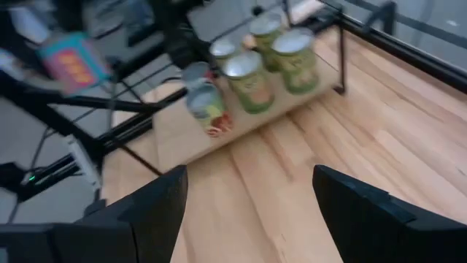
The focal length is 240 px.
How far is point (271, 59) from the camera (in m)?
0.501
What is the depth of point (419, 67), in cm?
44.2
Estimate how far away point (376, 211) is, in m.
0.067
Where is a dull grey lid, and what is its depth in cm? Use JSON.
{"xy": [297, 39], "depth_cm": 40.1}
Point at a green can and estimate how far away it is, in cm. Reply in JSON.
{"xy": [266, 25], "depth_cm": 46.5}
